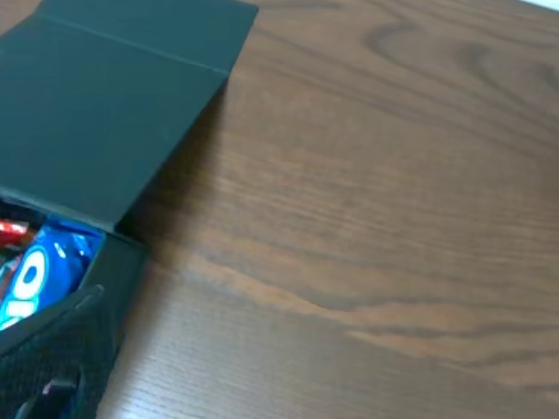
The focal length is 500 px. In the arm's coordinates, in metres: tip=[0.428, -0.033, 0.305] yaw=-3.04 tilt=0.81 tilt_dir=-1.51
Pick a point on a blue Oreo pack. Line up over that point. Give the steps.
Blue Oreo pack: at (57, 257)
Going straight down, the gripper lands at: (330, 334)
Offset right in the picture ≈ -0.181 m
Offset up in the picture ≈ 0.044 m
Picture right, in the arm's axes = (cos(yaw), sin(yaw)) = (cos(-3.04), sin(-3.04)) = (-0.995, -0.101)
Picture up, in the arm's axes = (-sin(yaw), cos(yaw)) = (0.101, -0.995)
Move = offset right · picture right + offset up · picture up = -0.181 · (-0.995, -0.101) + 0.044 · (0.101, -0.995) = (0.185, -0.025) m
Target = tip + move = (0.428, -0.033) + (0.185, -0.025) = (0.613, -0.058) m
Distance to move = √(0.185² + (-0.025)²) = 0.187 m
Lined up to begin with (within 0.02 m)? 0.187 ≥ 0.02, so no
